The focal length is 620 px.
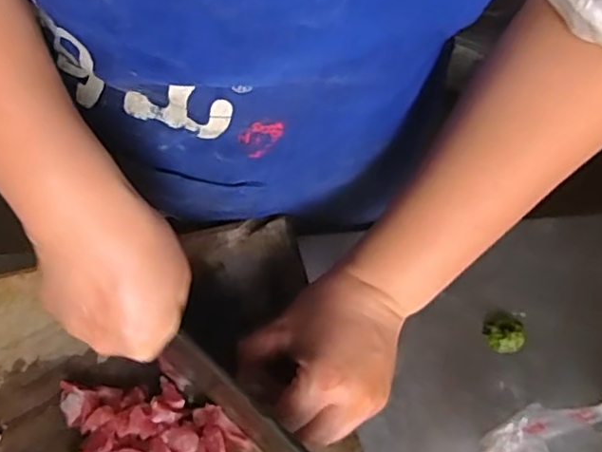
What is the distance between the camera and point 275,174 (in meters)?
0.407

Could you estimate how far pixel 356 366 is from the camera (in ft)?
1.257

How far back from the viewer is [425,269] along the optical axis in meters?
0.410

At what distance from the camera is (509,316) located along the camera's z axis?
0.516 metres

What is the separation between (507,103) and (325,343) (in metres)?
0.173

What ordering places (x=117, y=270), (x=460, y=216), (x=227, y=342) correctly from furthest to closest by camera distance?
(x=227, y=342), (x=460, y=216), (x=117, y=270)

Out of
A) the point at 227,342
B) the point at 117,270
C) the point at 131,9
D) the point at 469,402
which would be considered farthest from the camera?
the point at 469,402

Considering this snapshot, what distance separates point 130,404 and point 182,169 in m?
0.165

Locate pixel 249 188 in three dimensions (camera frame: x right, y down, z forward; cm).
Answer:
(-3.6, -2.6, 41.8)

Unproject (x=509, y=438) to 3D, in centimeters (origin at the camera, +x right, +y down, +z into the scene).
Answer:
(13.1, 13.7, 43.8)

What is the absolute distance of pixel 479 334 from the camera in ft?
1.683

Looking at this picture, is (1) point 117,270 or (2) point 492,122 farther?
(2) point 492,122

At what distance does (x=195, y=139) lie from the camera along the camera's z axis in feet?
1.267

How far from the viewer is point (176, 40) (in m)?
0.239

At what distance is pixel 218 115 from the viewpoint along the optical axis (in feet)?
1.168

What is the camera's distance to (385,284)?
414mm

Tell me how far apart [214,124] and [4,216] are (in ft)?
3.638

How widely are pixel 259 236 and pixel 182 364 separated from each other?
0.373ft

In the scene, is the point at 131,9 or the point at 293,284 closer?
the point at 131,9

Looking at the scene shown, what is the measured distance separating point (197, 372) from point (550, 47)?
0.292 m

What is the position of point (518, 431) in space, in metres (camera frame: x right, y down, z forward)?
(0.137, 0.133, 0.438)

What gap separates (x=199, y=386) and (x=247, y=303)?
0.232ft

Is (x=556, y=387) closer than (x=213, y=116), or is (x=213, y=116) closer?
(x=213, y=116)
